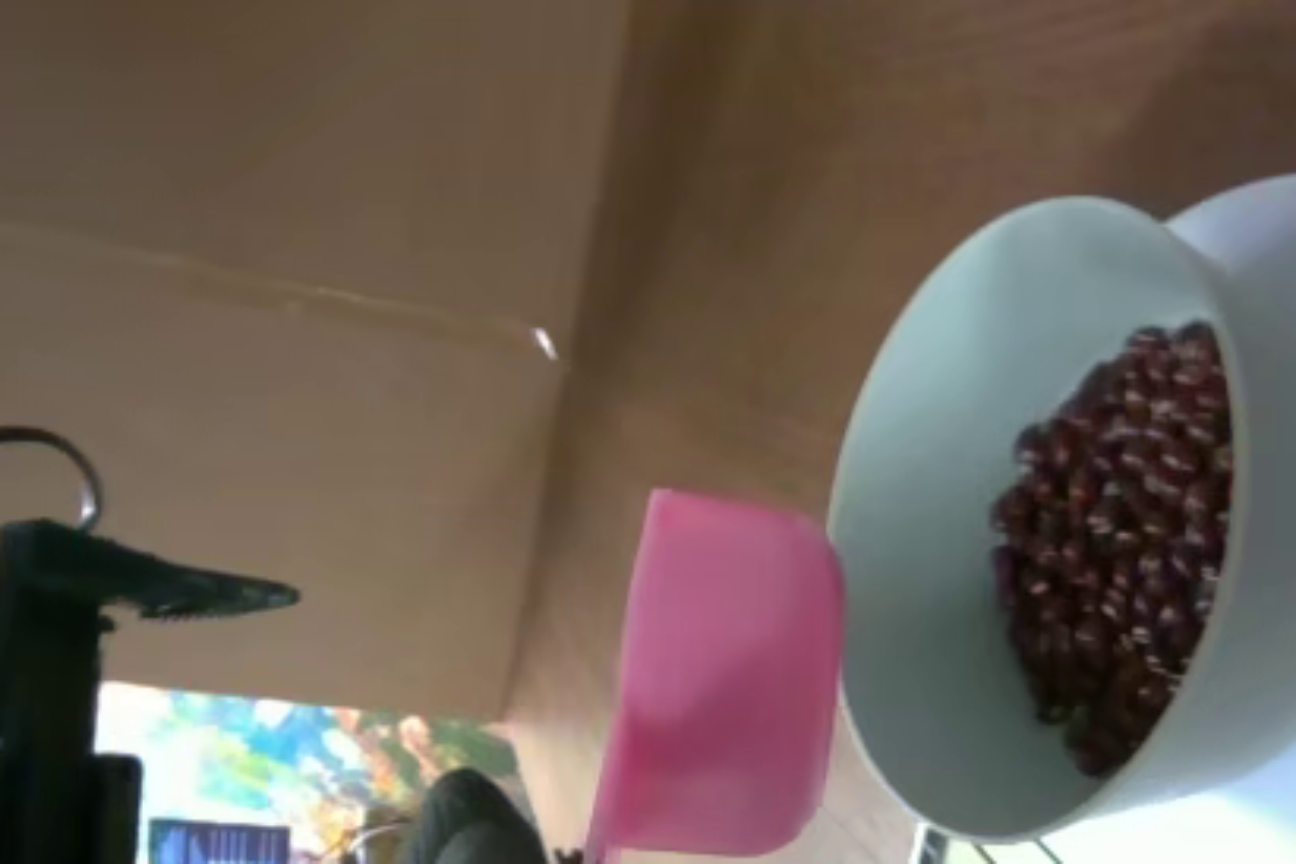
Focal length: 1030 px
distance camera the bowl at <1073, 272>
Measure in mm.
Approximately 206 millimetres.

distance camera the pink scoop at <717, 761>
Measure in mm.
Approximately 110 millimetres.

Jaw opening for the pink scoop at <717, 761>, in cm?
About 2.4 centimetres across.

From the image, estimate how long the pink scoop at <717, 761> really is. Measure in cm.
About 3.9 centimetres.

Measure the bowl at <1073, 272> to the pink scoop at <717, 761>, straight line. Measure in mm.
150 millimetres or so.

